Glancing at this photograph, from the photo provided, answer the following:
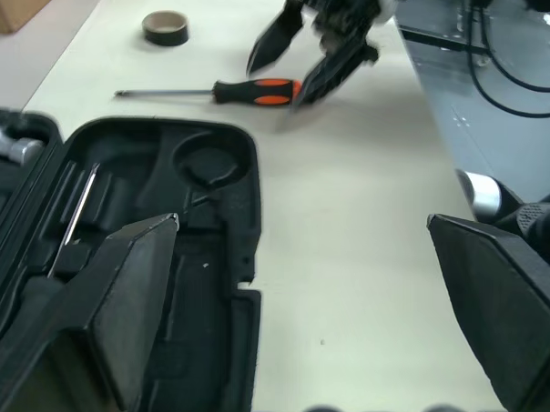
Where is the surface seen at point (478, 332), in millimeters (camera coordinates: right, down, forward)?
(45, 28, 79)

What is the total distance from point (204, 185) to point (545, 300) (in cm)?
20.9

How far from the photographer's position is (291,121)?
0.318 m

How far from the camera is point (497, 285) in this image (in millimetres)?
72

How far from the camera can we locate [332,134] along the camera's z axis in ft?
1.017

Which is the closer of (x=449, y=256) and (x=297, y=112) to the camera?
(x=449, y=256)

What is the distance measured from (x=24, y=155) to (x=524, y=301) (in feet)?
0.945

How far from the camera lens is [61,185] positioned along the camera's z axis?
232mm

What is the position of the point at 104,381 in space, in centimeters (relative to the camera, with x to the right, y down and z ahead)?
(-3.0, 3.1, 6.3)

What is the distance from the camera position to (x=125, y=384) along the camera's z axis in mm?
67

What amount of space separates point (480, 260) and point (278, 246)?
166 millimetres

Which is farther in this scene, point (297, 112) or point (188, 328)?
point (297, 112)

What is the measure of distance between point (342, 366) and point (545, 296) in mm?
151

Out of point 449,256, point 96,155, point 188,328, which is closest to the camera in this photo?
point 449,256

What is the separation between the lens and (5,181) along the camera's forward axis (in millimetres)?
229

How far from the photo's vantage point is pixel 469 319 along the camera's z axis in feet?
0.272

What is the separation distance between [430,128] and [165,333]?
0.275 m

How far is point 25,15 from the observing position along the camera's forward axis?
40.3cm

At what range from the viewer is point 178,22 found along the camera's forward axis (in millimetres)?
408

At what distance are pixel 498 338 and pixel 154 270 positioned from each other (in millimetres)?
75

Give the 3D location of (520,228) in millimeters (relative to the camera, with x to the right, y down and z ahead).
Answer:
(250, 23, 364)

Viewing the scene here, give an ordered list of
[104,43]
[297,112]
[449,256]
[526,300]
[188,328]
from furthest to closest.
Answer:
[104,43] > [297,112] > [188,328] > [449,256] > [526,300]

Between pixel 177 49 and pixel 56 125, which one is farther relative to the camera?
pixel 177 49
